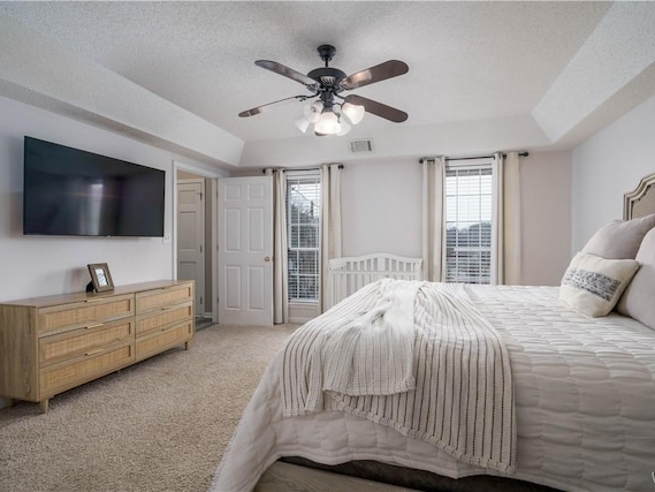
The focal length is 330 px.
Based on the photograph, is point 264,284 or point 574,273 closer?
point 574,273

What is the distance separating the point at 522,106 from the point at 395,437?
3.45 m

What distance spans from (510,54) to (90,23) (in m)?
2.82

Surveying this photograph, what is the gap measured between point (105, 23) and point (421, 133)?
10.2ft

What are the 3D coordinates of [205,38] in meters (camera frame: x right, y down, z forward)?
(-0.82, -1.39, 2.25)

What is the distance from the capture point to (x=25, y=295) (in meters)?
2.63

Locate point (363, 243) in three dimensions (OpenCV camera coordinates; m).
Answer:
(0.50, -0.03, 4.58)

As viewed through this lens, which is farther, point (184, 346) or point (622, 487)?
point (184, 346)

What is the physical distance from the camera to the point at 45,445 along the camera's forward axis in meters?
1.97

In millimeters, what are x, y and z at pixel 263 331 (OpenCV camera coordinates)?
(-846, 1128, 4420)

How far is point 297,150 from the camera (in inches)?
176

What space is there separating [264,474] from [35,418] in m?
1.99

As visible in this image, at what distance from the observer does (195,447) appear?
191 centimetres

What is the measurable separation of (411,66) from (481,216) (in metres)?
2.34

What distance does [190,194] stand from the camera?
5435 mm

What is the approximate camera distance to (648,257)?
158 centimetres

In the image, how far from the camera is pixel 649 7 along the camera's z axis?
172 centimetres

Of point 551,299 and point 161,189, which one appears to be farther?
point 161,189

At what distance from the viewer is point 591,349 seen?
118 centimetres

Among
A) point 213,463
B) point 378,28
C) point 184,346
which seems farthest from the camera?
point 184,346

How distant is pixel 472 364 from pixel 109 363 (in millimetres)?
2856

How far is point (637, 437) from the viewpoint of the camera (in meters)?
0.99

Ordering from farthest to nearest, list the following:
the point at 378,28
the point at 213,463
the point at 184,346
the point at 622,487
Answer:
the point at 184,346 → the point at 378,28 → the point at 213,463 → the point at 622,487
